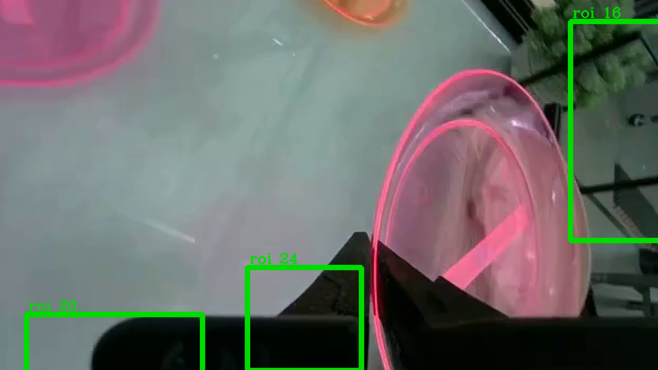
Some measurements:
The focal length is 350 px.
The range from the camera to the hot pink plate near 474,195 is 16.0 centimeters.
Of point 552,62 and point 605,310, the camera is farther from point 605,310.
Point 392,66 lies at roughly 35.2 centimeters from the camera.
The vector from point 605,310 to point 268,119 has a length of 286.5 centimeters.
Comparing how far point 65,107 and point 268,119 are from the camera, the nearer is point 65,107.
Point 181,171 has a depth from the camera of 22.8 centimeters.
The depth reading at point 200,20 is 25.0 centimeters.
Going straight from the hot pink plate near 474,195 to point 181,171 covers 17.9 centimeters.
